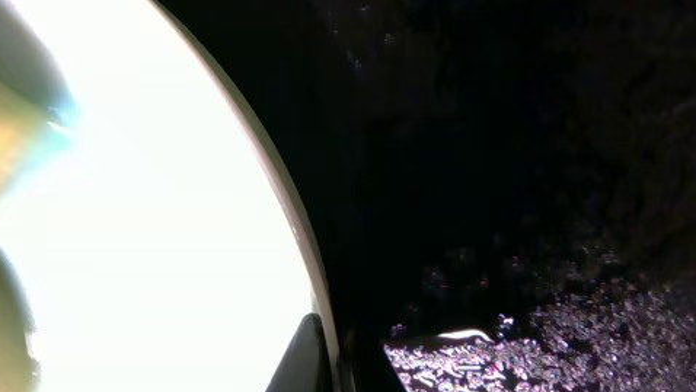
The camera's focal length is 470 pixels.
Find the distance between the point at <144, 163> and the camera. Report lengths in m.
Close to 0.098 meters.

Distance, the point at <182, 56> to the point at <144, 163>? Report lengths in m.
Straight line: 0.025 meters.

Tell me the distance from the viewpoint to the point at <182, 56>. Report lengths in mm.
87 millimeters from the camera.

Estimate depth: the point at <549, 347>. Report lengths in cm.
Roughly 9.4 centimeters from the viewpoint.

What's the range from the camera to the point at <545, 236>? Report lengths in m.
It's roughly 0.088 meters from the lens.

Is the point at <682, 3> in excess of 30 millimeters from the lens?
Yes

